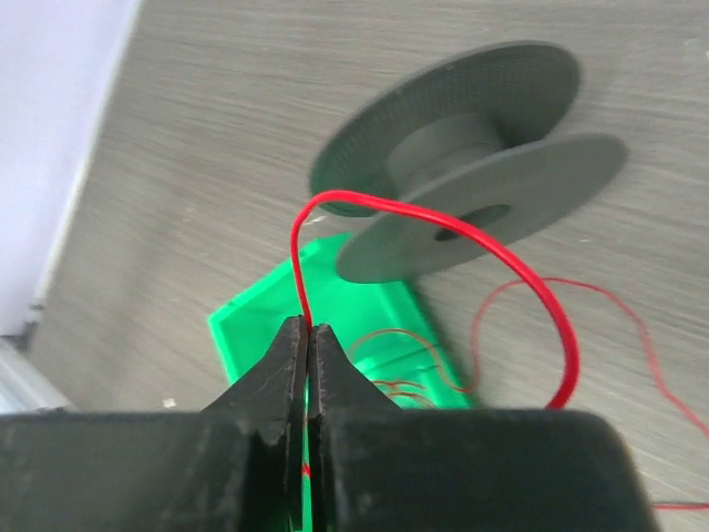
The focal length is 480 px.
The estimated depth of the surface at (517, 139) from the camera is 37.1 centimeters.
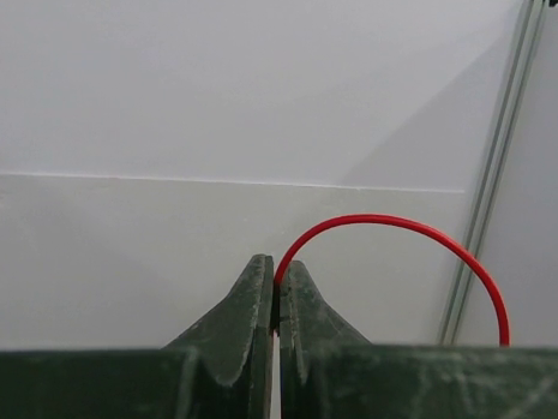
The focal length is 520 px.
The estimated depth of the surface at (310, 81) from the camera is 76.9 centimeters.
